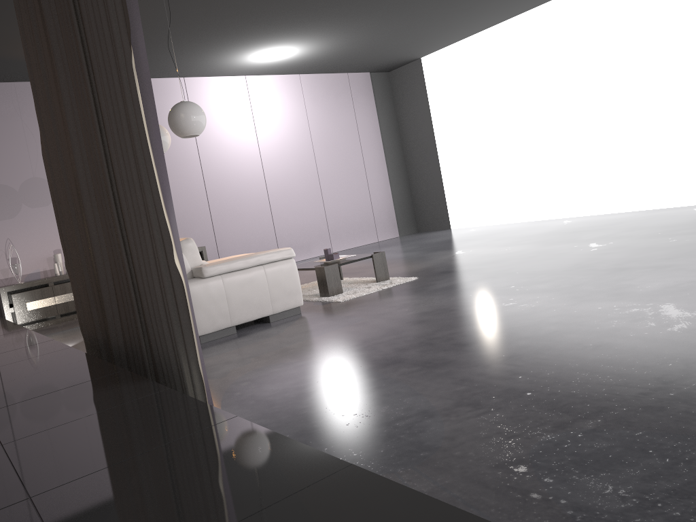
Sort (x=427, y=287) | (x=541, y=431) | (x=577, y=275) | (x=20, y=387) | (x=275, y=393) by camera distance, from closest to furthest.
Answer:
(x=541, y=431) < (x=20, y=387) < (x=275, y=393) < (x=577, y=275) < (x=427, y=287)

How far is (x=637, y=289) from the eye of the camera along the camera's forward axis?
3485 mm

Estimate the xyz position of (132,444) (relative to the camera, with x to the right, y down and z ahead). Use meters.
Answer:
(-0.55, 0.54, 1.52)

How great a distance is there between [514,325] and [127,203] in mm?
2020

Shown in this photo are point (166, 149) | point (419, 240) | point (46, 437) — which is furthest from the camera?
point (419, 240)

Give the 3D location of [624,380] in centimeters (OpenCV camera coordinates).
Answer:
(98, 53, 214)

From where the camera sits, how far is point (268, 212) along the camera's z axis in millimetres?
9390

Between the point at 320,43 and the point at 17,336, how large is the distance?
5594mm

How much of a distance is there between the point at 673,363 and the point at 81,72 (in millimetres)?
2735

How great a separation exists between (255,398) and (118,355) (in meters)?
0.84

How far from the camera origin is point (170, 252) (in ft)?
7.20

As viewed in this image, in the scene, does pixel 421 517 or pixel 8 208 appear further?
pixel 8 208

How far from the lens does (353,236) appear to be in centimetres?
1031

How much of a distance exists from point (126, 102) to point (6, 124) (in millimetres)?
6155

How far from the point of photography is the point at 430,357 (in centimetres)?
287

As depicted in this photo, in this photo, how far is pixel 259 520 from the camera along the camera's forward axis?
102 centimetres

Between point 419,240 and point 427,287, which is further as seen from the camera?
point 419,240

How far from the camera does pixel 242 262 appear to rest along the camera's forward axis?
446cm

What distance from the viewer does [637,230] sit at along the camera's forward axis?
5.95m

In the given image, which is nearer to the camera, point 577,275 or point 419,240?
point 577,275

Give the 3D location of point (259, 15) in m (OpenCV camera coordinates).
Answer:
(-0.98, -2.39, 6.65)

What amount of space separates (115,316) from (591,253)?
3.84 meters

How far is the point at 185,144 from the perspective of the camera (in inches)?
342
